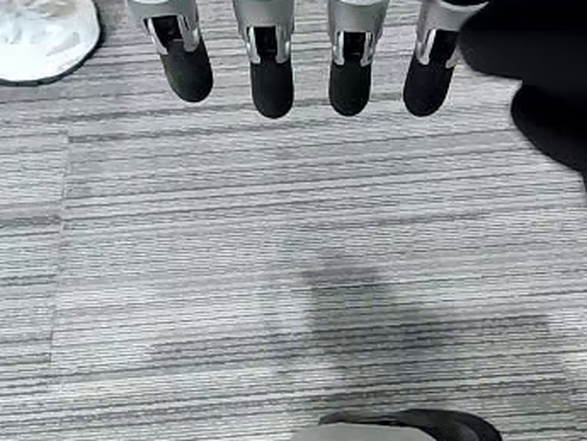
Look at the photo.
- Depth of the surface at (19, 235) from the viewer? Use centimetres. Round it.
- 55 centimetres
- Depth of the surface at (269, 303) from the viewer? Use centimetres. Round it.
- 53 centimetres
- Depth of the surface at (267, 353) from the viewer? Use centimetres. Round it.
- 51 centimetres
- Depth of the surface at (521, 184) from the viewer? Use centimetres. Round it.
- 55 centimetres
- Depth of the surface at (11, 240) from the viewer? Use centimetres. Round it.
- 55 centimetres
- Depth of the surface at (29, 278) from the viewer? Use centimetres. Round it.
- 54 centimetres
